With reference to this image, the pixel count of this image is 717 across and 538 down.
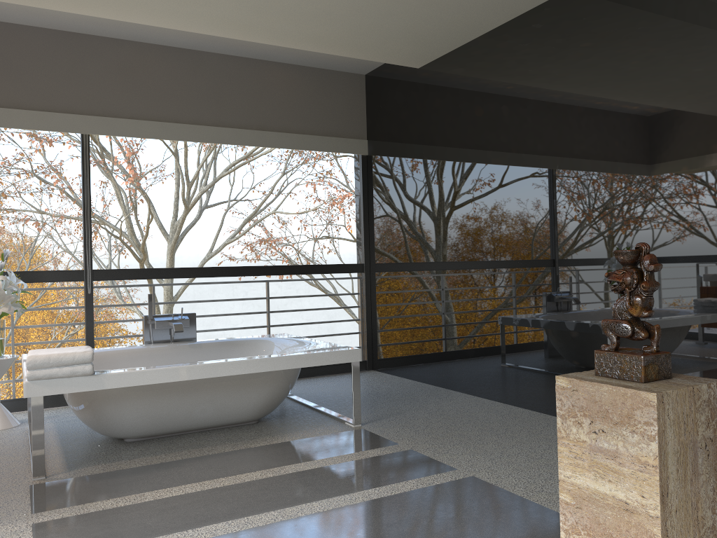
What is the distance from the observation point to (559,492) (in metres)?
1.80

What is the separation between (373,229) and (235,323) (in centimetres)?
215

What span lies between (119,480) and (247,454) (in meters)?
0.68

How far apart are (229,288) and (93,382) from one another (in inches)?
155

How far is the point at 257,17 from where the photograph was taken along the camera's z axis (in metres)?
4.29

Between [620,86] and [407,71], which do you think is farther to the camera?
[407,71]

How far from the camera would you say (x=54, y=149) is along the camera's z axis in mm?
6730

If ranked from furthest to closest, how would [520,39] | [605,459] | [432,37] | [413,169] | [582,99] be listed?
[413,169]
[432,37]
[520,39]
[582,99]
[605,459]

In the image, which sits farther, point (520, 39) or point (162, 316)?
point (162, 316)

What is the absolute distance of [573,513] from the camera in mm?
1755

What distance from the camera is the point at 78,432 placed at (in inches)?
161

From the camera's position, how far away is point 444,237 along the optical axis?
5.20 meters

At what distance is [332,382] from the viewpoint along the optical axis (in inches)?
222

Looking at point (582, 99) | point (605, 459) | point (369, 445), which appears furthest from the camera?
point (582, 99)

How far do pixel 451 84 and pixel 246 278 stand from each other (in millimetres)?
3427

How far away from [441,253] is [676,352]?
7.20 ft

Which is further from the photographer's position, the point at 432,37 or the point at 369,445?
the point at 432,37

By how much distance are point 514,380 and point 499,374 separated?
0.17 metres

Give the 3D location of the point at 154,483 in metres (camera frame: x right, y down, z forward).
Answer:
(-1.00, 1.08, 3.05)

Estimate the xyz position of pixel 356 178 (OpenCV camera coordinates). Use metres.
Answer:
(-0.03, -1.48, 10.98)

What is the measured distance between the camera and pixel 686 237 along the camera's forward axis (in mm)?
3324

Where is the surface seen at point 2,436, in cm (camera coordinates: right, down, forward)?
(-233, 113, 405)

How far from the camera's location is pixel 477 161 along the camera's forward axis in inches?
190
